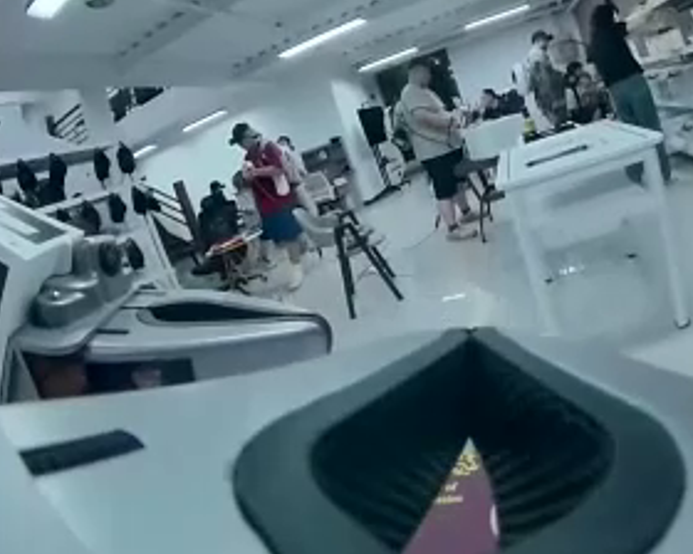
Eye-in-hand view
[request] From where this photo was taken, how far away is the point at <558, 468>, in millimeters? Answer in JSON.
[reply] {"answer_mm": 72}
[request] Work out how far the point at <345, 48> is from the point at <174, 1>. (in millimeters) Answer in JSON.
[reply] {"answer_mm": 2246}
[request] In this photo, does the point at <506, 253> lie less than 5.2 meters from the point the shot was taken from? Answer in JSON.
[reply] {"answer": true}
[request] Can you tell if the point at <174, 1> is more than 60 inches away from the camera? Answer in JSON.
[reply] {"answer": true}
